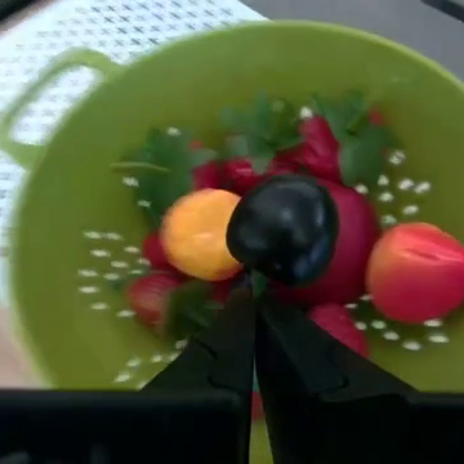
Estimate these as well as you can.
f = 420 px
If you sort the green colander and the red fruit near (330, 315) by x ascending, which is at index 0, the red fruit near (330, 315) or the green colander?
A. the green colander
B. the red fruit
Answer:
B. the red fruit
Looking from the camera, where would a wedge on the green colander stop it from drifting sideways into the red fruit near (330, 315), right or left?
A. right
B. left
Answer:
B. left
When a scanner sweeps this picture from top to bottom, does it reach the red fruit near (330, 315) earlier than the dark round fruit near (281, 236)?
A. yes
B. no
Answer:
B. no
